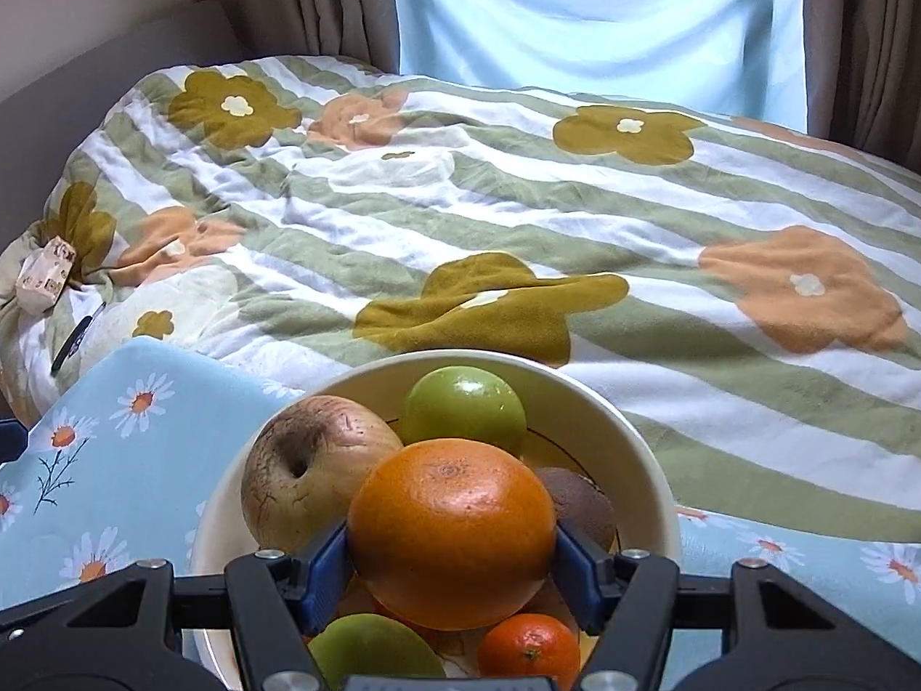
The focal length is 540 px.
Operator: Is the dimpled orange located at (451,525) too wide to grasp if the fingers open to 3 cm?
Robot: yes
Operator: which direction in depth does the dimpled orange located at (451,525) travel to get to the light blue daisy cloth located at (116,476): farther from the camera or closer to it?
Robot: farther
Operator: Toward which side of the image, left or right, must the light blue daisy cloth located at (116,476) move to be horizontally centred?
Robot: right
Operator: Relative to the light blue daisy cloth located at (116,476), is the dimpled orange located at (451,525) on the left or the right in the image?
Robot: right
